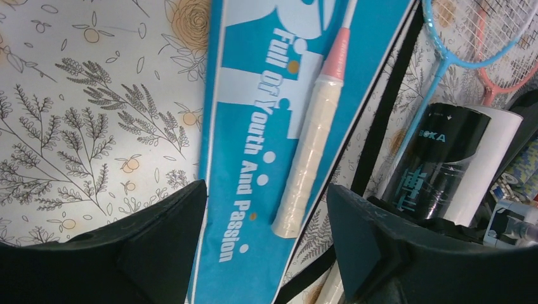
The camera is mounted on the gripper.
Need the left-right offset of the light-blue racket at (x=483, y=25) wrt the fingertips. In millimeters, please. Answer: 278 mm to the right
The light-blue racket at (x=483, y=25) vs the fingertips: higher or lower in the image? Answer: higher
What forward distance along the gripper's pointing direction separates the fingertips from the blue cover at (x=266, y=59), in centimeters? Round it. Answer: about 13 cm
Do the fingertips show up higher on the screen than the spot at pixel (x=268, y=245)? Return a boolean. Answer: true
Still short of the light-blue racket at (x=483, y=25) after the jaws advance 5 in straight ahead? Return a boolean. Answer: true
